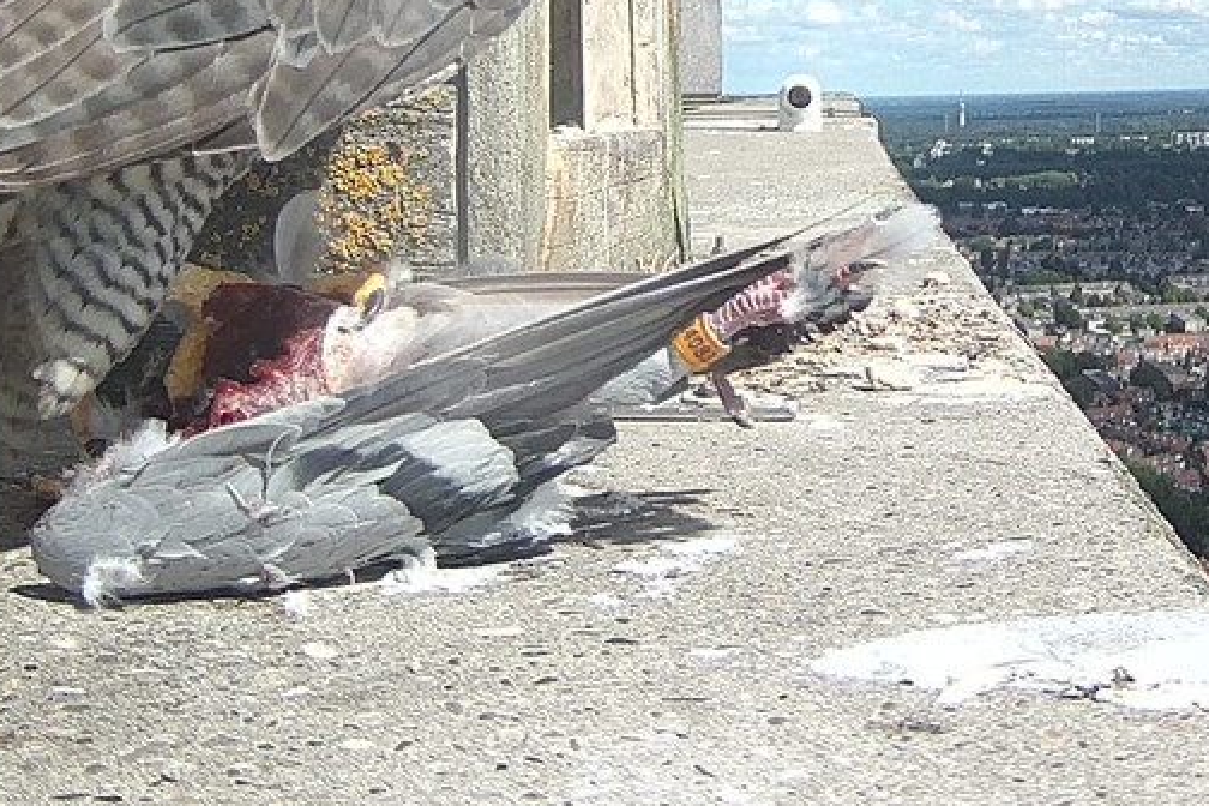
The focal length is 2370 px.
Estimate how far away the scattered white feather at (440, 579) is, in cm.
71.6
